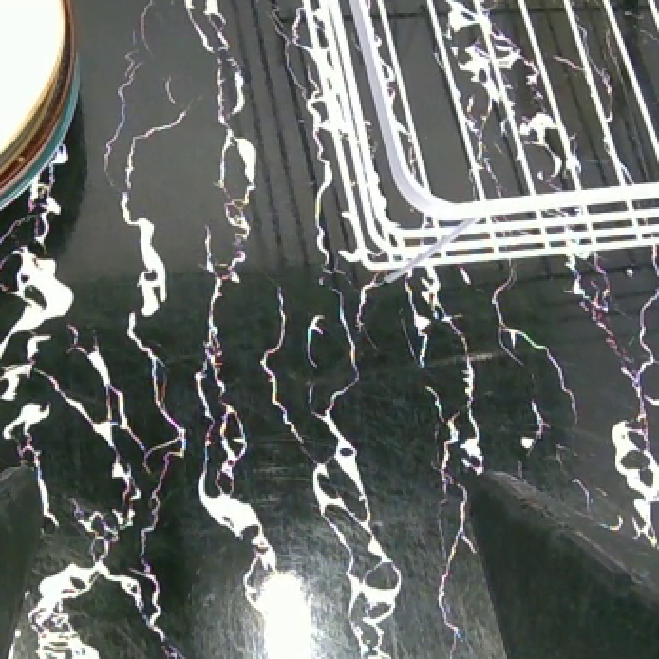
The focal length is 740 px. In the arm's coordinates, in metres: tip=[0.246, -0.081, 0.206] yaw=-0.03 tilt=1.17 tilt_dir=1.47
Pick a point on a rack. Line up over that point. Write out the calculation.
Rack: at (530, 94)
Going straight down, the gripper lands at: (186, 562)
Offset right in the picture ≈ 0.193 m
Offset up in the picture ≈ 0.280 m
Picture right, in the arm's axes = (cos(yaw), sin(yaw)) = (cos(-0.03), sin(-0.03)) = (1.000, -0.030)
Picture up, in the arm's axes = (-sin(yaw), cos(yaw)) = (0.030, 1.000)
Move = offset right × picture right + offset up × picture up = 0.193 × (1.000, -0.030) + 0.280 × (0.030, 1.000) = (0.201, 0.274) m
Target = tip + move = (0.246, -0.081) + (0.201, 0.274) = (0.447, 0.193) m
Length of the move = √(0.201² + 0.274²) = 0.340 m
Lined up before the move (within 0.02 m)? 0.340 ≥ 0.02, so no
